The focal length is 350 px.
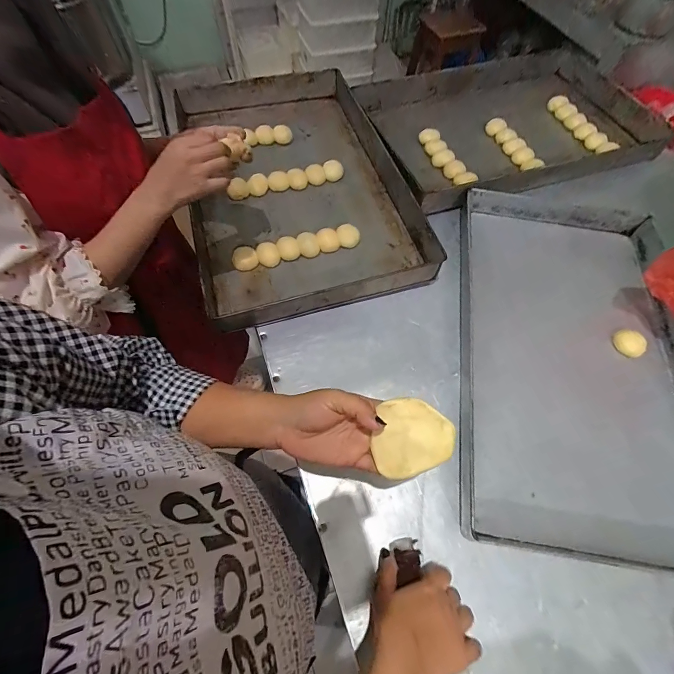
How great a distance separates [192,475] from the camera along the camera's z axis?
0.243 metres

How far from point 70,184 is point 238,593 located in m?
0.481

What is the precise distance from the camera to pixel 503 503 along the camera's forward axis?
0.491 m

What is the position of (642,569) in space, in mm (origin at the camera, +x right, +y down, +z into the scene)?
(399, 304, 455)

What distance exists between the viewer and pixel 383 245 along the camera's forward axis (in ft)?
2.278

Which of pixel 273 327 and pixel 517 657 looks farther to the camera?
pixel 273 327

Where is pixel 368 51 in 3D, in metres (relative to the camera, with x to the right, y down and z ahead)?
(0.196, -1.777, 2.171)

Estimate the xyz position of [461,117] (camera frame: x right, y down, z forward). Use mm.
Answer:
(332, -588, 933)

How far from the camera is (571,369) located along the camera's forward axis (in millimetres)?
605

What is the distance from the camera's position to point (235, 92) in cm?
89.3

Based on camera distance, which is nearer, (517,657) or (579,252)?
(517,657)

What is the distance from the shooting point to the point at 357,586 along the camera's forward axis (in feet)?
1.442

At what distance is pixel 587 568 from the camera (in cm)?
45.5

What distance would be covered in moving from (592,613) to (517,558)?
10.2 centimetres

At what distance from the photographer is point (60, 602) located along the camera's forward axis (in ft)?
0.369

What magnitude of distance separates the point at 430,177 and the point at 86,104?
0.666 meters

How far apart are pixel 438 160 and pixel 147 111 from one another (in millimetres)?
1863

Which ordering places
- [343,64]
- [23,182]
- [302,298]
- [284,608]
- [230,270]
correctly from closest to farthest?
1. [284,608]
2. [23,182]
3. [302,298]
4. [230,270]
5. [343,64]

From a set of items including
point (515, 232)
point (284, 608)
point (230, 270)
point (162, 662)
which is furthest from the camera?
point (515, 232)

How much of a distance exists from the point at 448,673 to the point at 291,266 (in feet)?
1.962

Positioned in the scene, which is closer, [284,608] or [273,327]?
[284,608]

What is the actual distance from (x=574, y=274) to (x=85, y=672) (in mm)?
932

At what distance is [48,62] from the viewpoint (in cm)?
41.3
